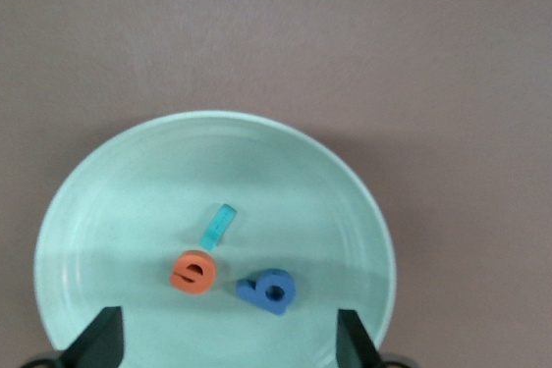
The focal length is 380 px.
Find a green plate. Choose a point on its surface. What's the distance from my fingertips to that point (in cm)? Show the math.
Where the fingertips would meet: at (233, 320), depth ~ 16.4 cm
Green plate: at (207, 354), depth ~ 24.3 cm
Forward = object depth - fingertip depth = 24.3 - 16.4 = 7.9 cm
Right of the fingertips ~ -2.2 cm
Down from the fingertips ~ 5.1 cm
Total distance = sqrt(forward**2 + right**2 + down**2) = sqrt(7.9**2 + (-2.2)**2 + 5.1**2) = 9.7 cm
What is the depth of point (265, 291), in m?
0.228
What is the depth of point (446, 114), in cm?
21.6
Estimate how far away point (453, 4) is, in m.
0.203
